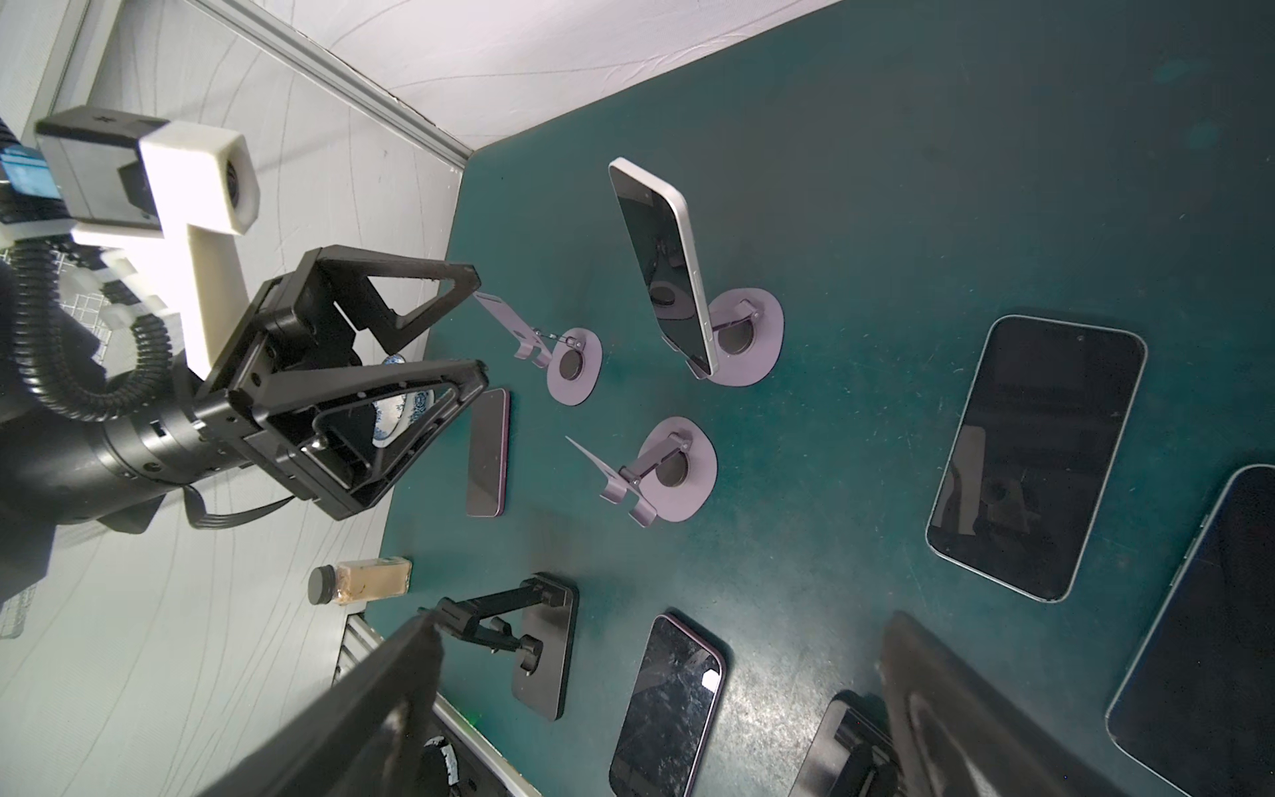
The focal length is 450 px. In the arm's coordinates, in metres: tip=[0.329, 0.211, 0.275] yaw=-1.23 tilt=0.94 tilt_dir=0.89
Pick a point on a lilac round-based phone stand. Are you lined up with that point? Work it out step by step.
Lilac round-based phone stand: at (675, 502)
Spot straight below the gripper: (884, 573)
Gap right in the picture ~ -0.164 m
Gap up in the picture ~ 0.049 m
Picture right, in the arm's axes = (cos(yaw), sin(yaw)) = (cos(-1.23), sin(-1.23)) = (0.334, -0.942)
Picture up, in the arm's axes = (-sin(yaw), cos(yaw)) = (0.942, 0.334)
Move = gap right * picture right + gap up * picture up = -0.164 * (0.334, -0.942) + 0.049 * (0.942, 0.334) = (-0.009, 0.171) m
Target = tip + move = (0.329, 0.211) + (-0.009, 0.171) = (0.320, 0.382) m
Length of the move = sqrt((-0.009)**2 + 0.171**2) = 0.171 m
Lined up (within 0.02 m)? 0.171 >= 0.02, so no
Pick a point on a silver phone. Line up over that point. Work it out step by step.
Silver phone: at (653, 203)
Spot straight below the gripper: (884, 573)
Gap right in the picture ~ -0.064 m
Gap up in the picture ~ 0.186 m
Picture right, in the arm's axes = (cos(yaw), sin(yaw)) = (cos(-1.23), sin(-1.23)) = (0.334, -0.942)
Picture up, in the arm's axes = (-sin(yaw), cos(yaw)) = (0.942, 0.334)
Move = gap right * picture right + gap up * picture up = -0.064 * (0.334, -0.942) + 0.186 * (0.942, 0.334) = (0.154, 0.122) m
Target = tip + move = (0.329, 0.211) + (0.154, 0.122) = (0.483, 0.333) m
Length of the move = sqrt(0.154**2 + 0.122**2) = 0.196 m
Already lined up (within 0.02 m)? 0.196 >= 0.02, so no
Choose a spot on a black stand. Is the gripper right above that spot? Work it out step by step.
Black stand: at (546, 599)
Spot straight below the gripper: (884, 573)
Gap right in the picture ~ -0.300 m
Gap up in the picture ~ -0.035 m
Picture right, in the arm's axes = (cos(yaw), sin(yaw)) = (cos(-1.23), sin(-1.23)) = (0.334, -0.942)
Picture up, in the arm's axes = (-sin(yaw), cos(yaw)) = (0.942, 0.334)
Move = gap right * picture right + gap up * picture up = -0.300 * (0.334, -0.942) + (-0.035) * (0.942, 0.334) = (-0.133, 0.271) m
Target = tip + move = (0.329, 0.211) + (-0.133, 0.271) = (0.196, 0.482) m
Length of the move = sqrt((-0.133)**2 + 0.271**2) = 0.302 m
Lined up (within 0.02 m)? 0.302 >= 0.02, so no
